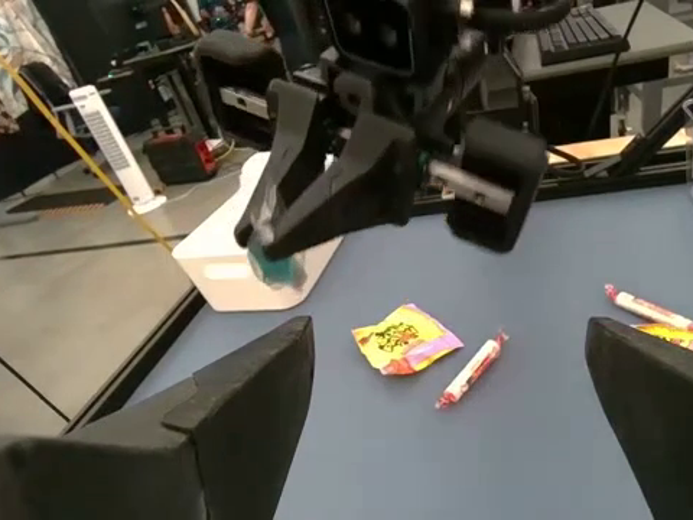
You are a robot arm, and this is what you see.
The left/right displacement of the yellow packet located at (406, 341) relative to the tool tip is 1.6cm left.
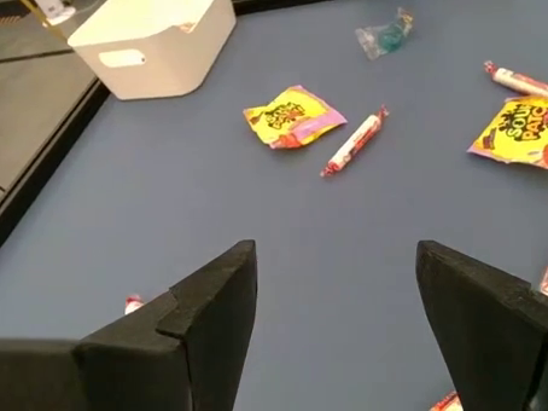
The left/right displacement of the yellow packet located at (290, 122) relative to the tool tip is 2.2cm left.
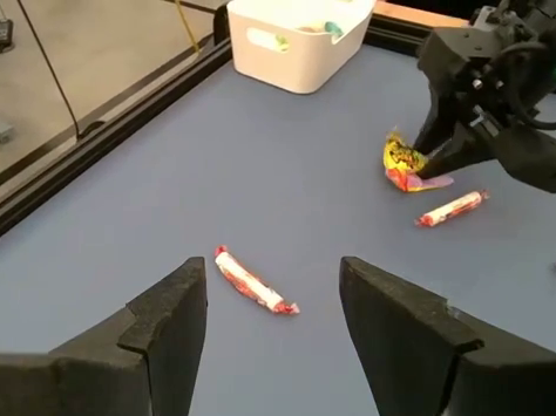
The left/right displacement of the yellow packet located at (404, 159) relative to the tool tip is 15.2cm right.
